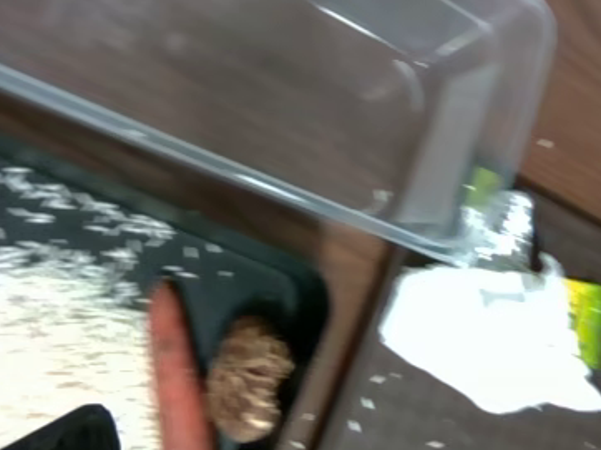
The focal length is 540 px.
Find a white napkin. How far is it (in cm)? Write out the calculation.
Position in the image: (477, 324)
Edges: (394, 350), (574, 333)
Size in pixels = √((574 − 394)² + (350 − 333)²) = 181 px
Physical size ≈ 11.1 cm
Depth = focal length × physical size ÷ size in pixels = 540 × 11.1 ÷ 181 = 33.1 cm
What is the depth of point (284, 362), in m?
0.275
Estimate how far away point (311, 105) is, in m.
0.309
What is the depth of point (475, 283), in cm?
31.5
